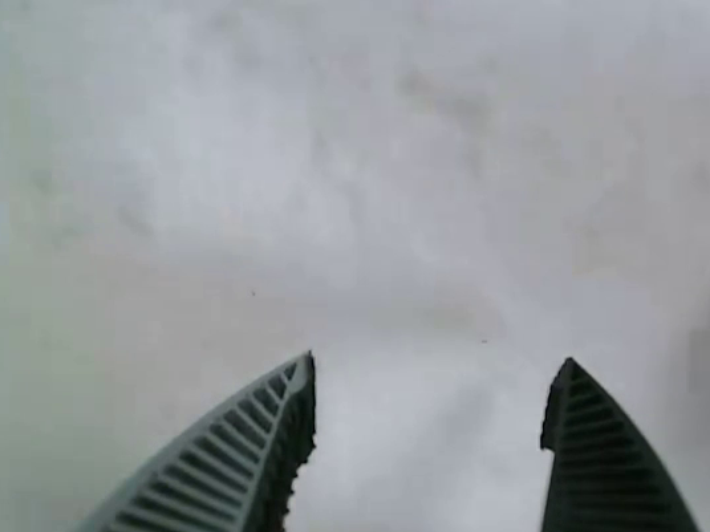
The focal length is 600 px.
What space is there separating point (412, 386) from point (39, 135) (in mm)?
112

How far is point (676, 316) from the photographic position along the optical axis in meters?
0.136

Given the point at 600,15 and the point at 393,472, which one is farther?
the point at 393,472

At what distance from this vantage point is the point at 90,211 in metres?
0.152

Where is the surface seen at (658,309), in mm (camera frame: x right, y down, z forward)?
(68, 10, 136)

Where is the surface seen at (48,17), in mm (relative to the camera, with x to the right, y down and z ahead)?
(-73, -59, 143)

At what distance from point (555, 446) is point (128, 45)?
126 mm

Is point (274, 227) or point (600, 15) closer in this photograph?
point (600, 15)

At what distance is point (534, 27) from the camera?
127 millimetres

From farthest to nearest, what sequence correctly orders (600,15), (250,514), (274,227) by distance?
(274,227)
(600,15)
(250,514)

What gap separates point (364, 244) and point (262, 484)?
0.067 metres

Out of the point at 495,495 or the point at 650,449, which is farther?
the point at 495,495

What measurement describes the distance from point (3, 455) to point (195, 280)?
8.2 centimetres

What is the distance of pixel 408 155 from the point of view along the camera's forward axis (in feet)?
0.450

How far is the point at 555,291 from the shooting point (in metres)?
0.139

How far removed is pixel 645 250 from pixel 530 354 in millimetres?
35

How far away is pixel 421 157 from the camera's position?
137 mm

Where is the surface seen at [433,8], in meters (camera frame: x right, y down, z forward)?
(0.017, -0.055, 0.130)

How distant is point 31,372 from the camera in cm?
16.5

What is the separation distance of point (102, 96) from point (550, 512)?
13.1 centimetres

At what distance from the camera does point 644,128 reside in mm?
128

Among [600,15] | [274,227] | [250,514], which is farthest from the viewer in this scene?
[274,227]

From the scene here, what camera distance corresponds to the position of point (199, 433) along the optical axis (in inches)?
3.86
